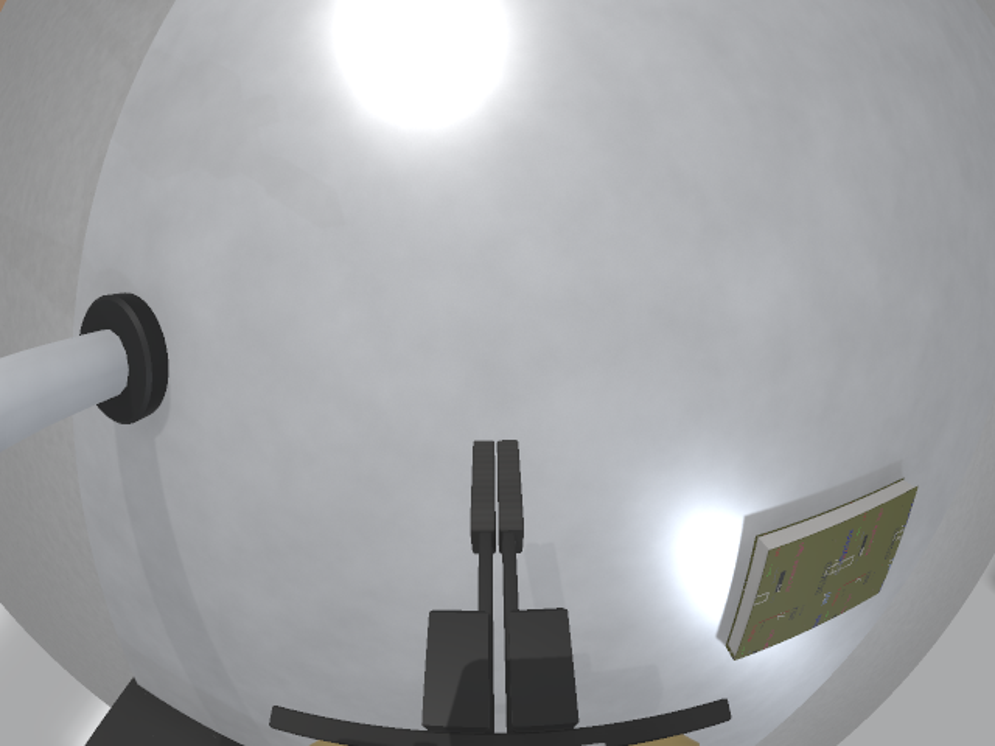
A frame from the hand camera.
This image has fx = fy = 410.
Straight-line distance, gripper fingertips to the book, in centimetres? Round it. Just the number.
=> 30
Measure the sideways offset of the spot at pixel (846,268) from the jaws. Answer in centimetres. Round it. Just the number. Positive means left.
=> -24
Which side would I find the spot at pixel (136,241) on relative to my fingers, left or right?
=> left
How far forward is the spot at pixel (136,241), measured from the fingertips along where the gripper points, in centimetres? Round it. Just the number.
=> 12
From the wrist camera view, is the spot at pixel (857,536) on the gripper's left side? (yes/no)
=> No.
